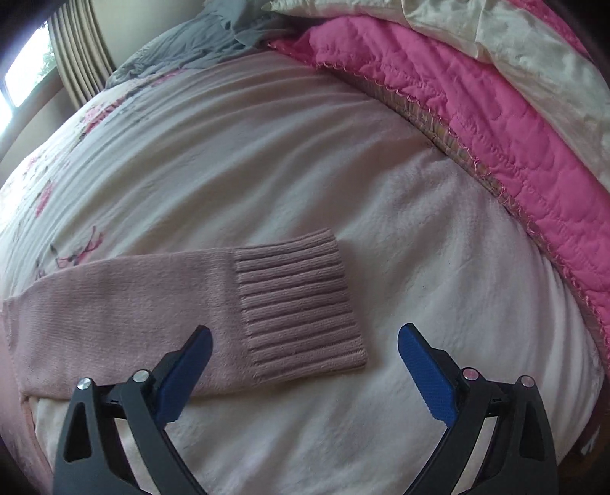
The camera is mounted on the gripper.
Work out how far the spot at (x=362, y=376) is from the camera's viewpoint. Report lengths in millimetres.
Around 130 millimetres.
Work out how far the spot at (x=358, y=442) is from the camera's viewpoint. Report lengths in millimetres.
Around 112 millimetres.
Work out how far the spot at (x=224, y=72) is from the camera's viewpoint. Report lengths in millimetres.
Around 228 millimetres.
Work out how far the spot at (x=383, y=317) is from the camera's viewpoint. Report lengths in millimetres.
Around 144 millimetres.
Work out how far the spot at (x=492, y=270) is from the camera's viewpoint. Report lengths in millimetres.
Around 148 millimetres.
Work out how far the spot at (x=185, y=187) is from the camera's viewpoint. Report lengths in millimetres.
Around 173 millimetres.
